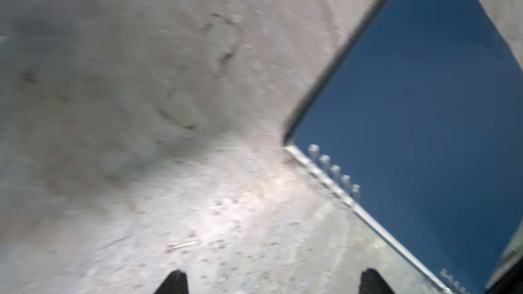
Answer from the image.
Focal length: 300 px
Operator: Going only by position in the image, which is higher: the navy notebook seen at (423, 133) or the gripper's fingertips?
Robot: The navy notebook seen at (423, 133) is higher in the image.
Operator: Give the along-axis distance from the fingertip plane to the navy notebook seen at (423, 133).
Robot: I'd say 11.5 cm.
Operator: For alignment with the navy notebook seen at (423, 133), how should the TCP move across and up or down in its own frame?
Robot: The gripper should go 10.3 cm to the right and 2.0 cm down.
